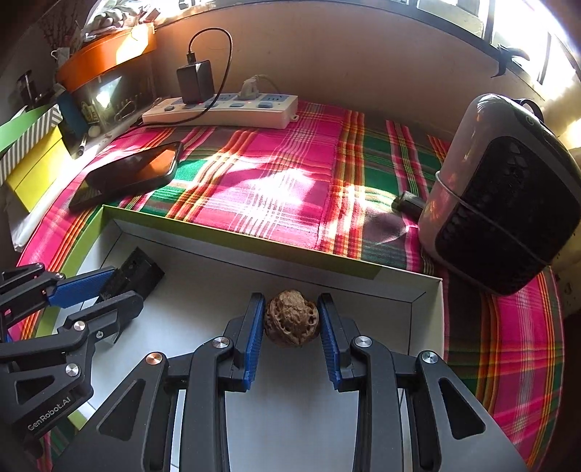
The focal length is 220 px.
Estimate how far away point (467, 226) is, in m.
0.105
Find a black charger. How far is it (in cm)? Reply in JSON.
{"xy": [195, 82], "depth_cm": 23.7}
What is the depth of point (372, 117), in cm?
30.2
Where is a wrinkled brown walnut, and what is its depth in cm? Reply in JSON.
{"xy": [291, 318], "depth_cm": 9.9}
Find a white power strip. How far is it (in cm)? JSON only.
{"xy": [222, 111], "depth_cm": 24.9}
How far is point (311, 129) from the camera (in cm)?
25.9
